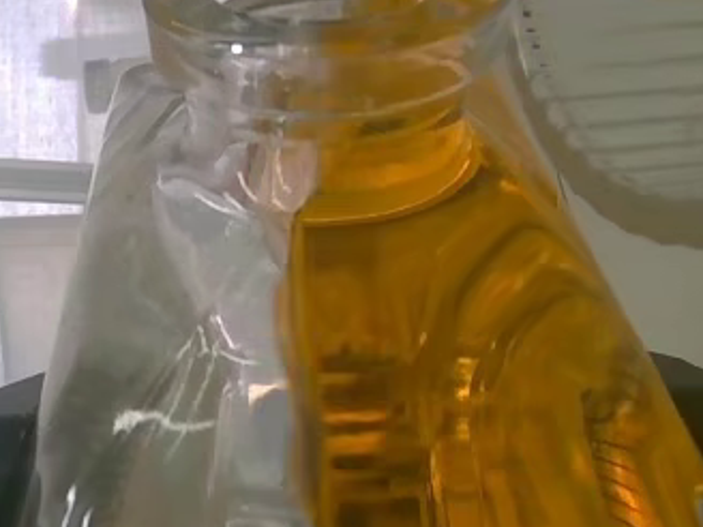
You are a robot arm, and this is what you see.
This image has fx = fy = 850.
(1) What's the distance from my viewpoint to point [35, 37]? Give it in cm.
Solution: Along the camera's viewing axis, point [35, 37] is 63.2 cm out.
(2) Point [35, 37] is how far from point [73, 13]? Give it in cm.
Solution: The real-world distance between point [73, 13] and point [35, 37] is approximately 3.5 cm.
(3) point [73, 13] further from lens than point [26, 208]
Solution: Yes
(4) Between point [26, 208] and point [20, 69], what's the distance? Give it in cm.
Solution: The Euclidean distance from point [26, 208] to point [20, 69] measures 26.5 cm.
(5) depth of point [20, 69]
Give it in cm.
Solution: The camera sees point [20, 69] at a depth of 62.4 cm.
